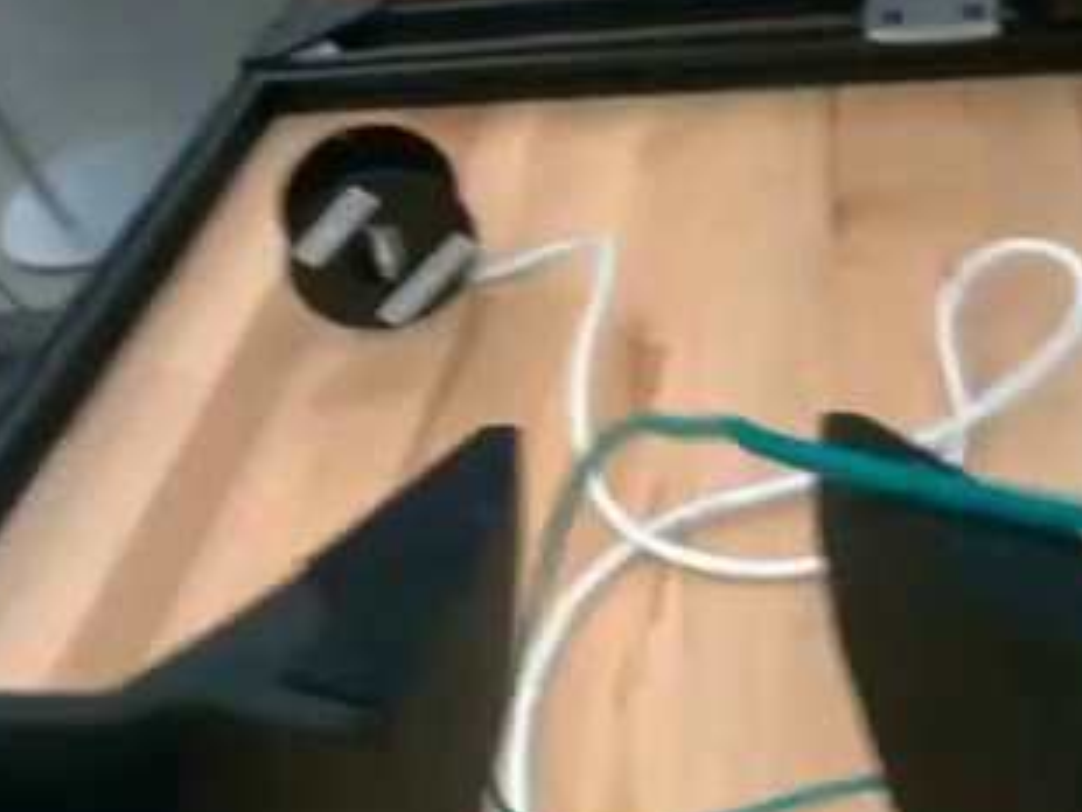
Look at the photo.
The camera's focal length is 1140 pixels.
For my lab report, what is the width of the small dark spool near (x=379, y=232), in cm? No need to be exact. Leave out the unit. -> 7
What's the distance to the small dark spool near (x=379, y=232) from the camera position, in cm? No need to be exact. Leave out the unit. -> 39
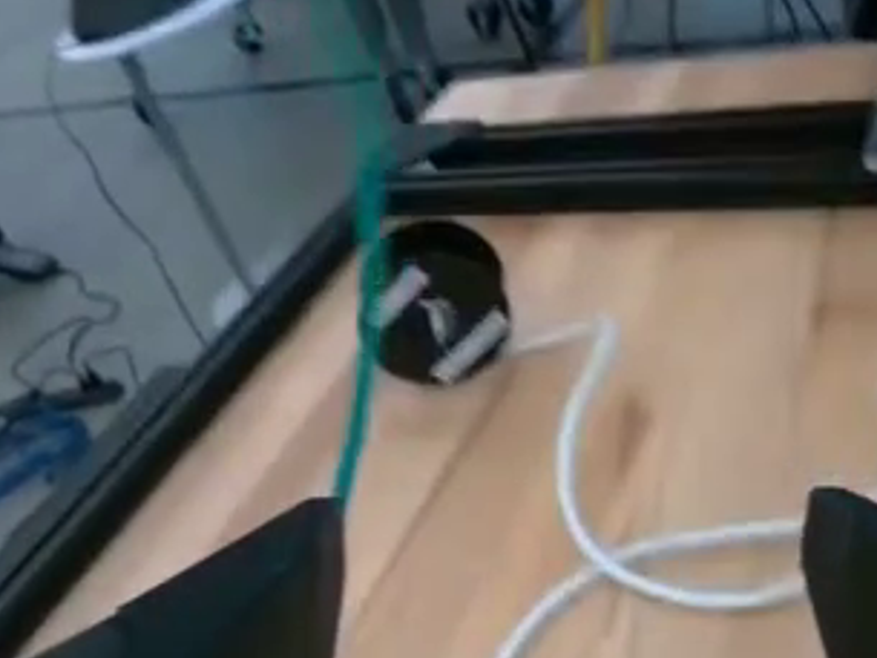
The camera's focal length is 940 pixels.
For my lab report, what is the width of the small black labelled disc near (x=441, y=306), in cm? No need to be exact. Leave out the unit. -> 6
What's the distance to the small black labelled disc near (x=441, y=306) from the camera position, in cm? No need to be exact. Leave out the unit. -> 40
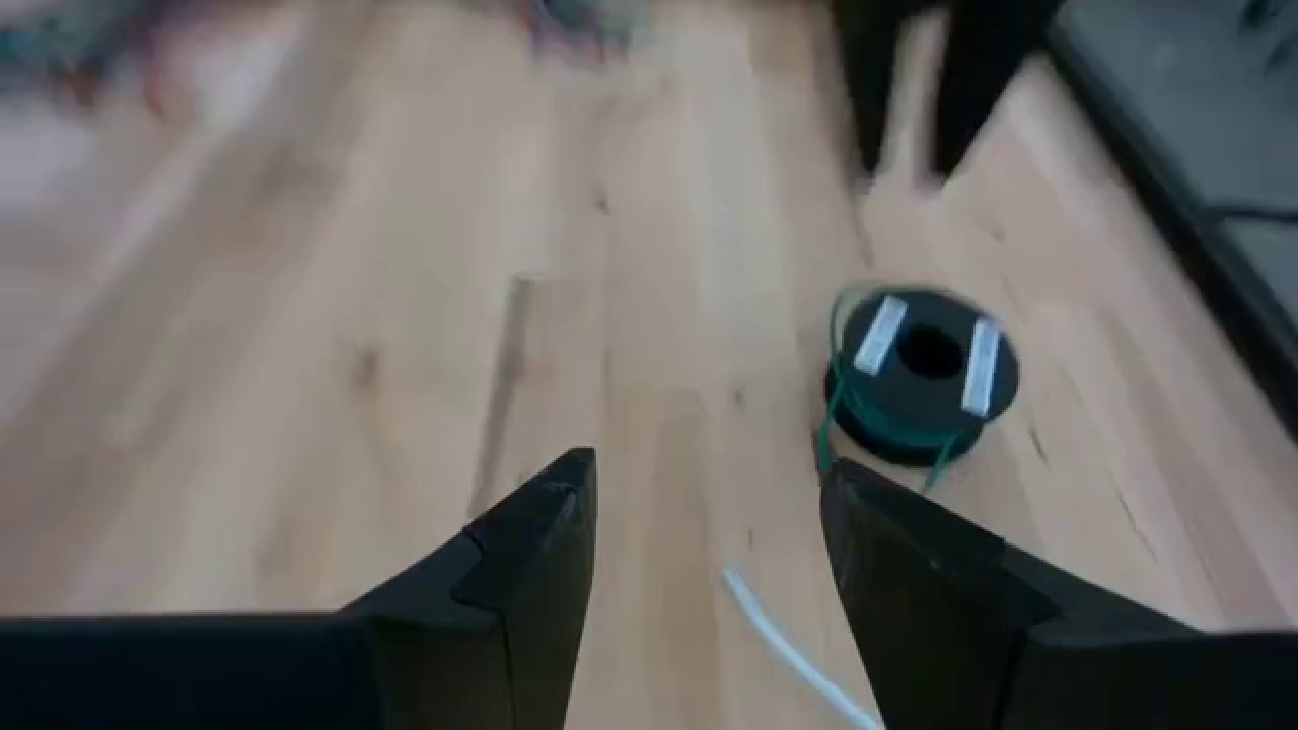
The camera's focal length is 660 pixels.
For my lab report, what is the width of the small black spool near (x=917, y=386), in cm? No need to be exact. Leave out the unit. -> 6
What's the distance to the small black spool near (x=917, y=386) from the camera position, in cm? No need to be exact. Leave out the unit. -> 25
